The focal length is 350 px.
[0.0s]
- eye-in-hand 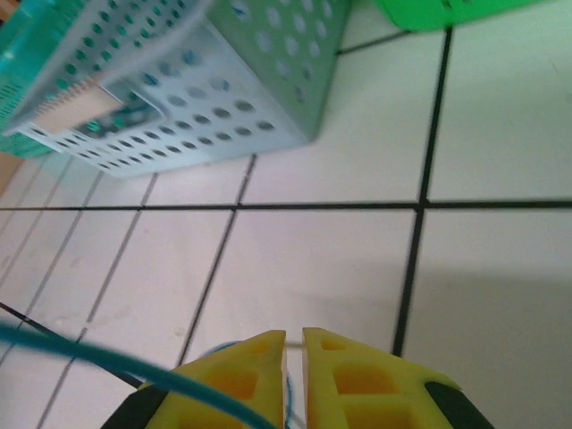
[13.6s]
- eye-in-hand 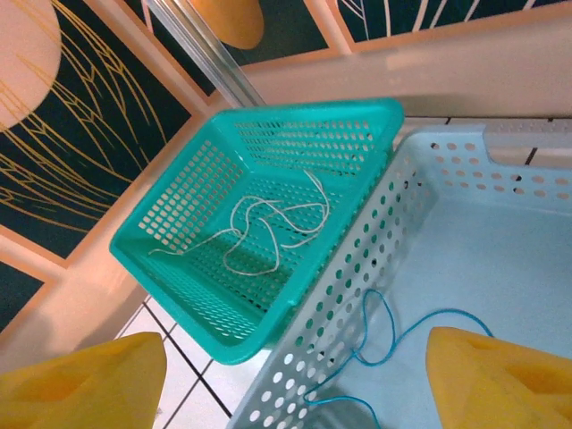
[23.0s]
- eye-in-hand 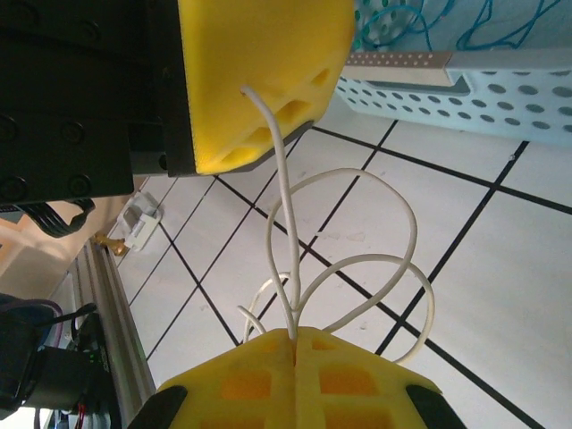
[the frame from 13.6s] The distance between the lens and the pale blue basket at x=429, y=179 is 33.1 cm.
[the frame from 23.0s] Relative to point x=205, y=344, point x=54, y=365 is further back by 5.4 cm.
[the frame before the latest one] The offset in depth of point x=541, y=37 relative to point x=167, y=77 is -28.8 cm.
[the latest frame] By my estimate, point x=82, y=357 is 41.0 cm from the camera.
